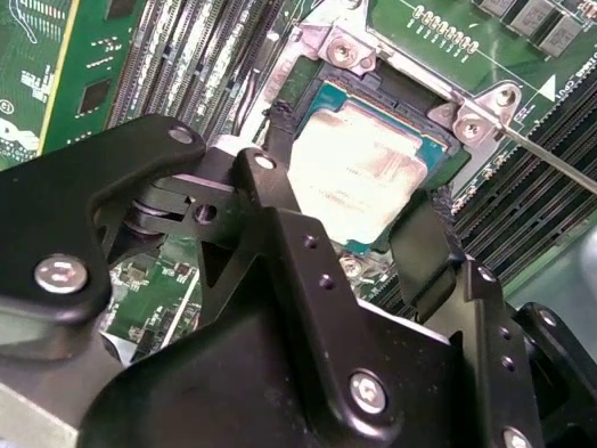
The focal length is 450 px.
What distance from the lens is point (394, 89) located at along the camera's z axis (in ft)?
0.445

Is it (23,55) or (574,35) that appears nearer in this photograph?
(574,35)

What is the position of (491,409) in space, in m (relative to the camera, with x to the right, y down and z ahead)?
(0.032, 0.030, 0.073)

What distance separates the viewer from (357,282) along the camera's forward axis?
185 millimetres

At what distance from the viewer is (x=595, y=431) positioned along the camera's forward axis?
9.0cm

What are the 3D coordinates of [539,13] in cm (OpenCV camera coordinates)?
(6.4, -5.6, 11.4)

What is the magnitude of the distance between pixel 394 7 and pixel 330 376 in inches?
4.06

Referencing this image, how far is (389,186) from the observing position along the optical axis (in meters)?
0.148

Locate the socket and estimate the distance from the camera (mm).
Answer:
(341, 49), 125 mm

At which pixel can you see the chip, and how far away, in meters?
[365, 168], 0.145 meters

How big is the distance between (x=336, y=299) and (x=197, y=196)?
45 mm

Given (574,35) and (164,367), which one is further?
(574,35)

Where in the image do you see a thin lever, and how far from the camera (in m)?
[581,177], 0.104 m

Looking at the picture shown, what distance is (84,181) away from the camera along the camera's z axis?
0.078 metres

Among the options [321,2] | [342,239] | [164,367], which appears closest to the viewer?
[164,367]

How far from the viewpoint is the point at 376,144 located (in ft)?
0.461

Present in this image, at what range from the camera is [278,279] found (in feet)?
0.260

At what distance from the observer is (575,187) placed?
5.90 inches

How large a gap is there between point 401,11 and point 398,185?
0.174 ft

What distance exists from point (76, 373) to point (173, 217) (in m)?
0.050
